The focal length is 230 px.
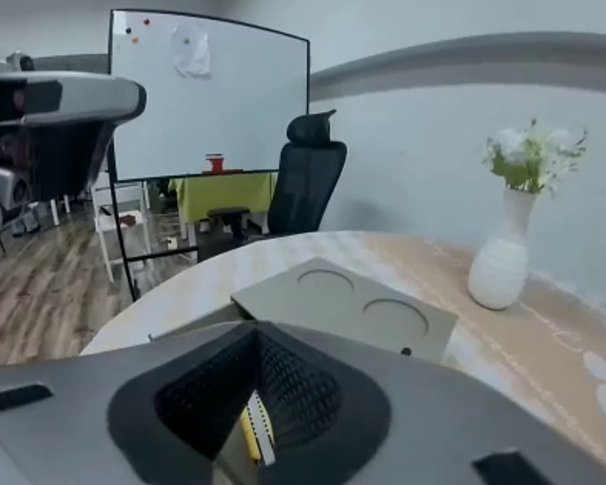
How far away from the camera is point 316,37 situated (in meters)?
1.200

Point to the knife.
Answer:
(256, 428)

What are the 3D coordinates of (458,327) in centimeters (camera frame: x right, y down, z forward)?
(24.2, 13.4, 33.4)

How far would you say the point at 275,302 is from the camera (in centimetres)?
30.1

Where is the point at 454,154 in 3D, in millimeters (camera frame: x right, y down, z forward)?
(734, -392, 992)

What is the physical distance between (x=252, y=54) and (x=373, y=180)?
105.5 cm

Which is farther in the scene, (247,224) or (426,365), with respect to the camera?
(247,224)

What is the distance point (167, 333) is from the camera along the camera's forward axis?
0.234 metres

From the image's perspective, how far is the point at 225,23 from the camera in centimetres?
89.1

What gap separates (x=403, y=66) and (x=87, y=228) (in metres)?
3.810

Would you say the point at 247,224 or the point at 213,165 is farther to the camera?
the point at 247,224

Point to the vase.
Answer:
(501, 264)

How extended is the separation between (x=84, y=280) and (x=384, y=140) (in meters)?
2.441

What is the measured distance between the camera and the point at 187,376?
66 mm

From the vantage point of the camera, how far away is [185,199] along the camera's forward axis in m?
1.693

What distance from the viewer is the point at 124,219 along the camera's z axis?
1491 mm

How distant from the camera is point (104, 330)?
25.3cm

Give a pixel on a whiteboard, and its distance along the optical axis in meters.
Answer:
(212, 86), 1.007 meters

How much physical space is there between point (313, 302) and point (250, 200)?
1.864m

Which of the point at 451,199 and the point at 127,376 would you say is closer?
the point at 127,376
